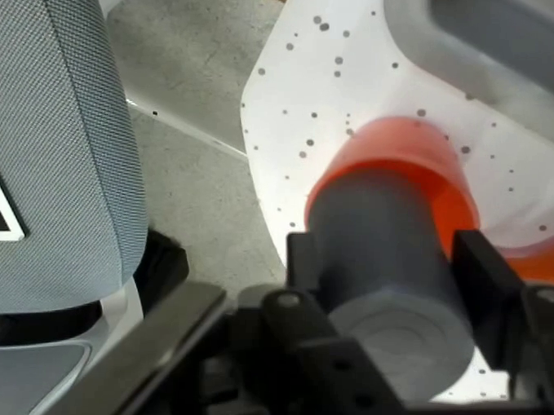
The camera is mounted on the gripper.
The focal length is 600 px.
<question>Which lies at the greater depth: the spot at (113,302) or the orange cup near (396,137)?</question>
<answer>The spot at (113,302).</answer>
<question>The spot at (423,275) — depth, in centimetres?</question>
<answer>15.0 centimetres.</answer>
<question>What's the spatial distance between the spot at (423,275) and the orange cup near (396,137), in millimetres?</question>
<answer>72 millimetres.</answer>
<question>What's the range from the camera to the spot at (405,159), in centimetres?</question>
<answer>19.3 centimetres.</answer>
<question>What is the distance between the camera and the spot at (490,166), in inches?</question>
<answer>8.9 inches.</answer>
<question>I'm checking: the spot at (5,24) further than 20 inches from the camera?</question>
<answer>No.</answer>
